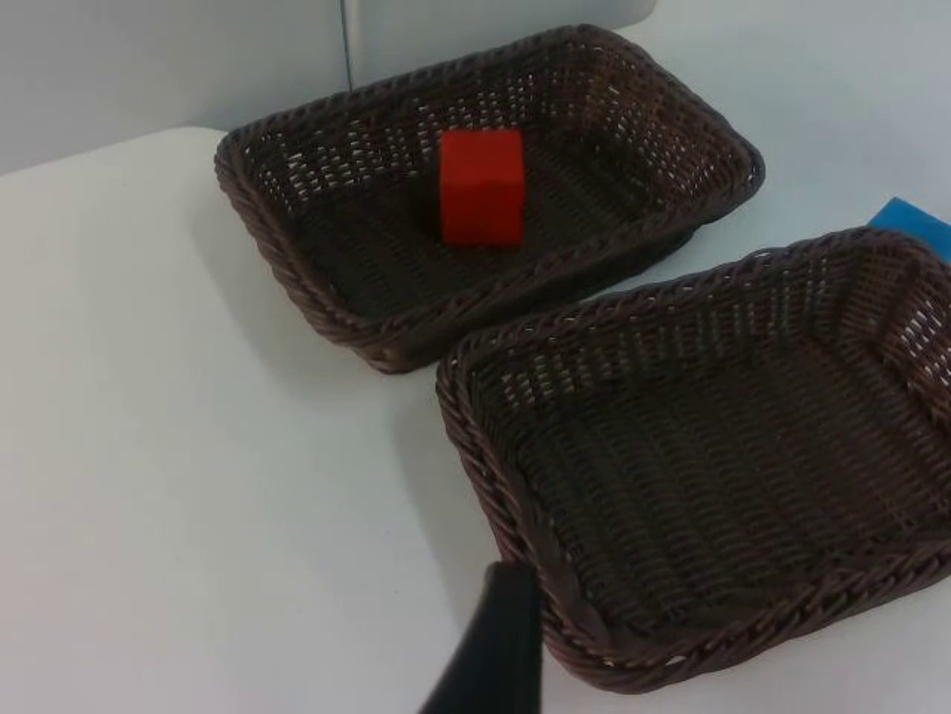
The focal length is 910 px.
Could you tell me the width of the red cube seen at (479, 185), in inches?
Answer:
1.9 in.
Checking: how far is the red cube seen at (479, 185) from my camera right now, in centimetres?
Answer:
52.5 cm.
